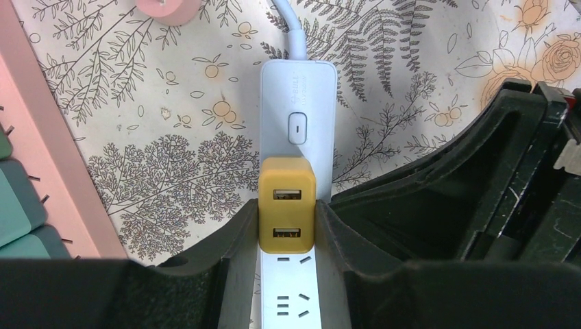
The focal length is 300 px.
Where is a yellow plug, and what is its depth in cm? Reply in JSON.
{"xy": [287, 181], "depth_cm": 12.8}
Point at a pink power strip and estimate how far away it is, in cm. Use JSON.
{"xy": [33, 123], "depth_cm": 16.3}
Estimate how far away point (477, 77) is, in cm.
19.6
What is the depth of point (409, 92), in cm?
19.7
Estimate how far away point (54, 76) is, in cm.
18.3
